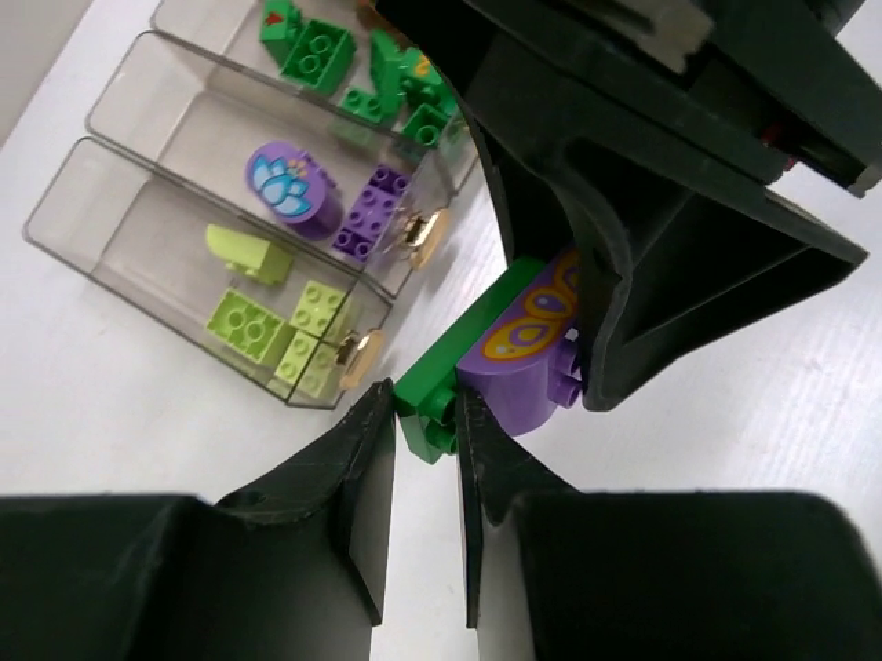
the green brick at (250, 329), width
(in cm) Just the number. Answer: 3.2
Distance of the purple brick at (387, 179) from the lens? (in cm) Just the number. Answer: 33.9
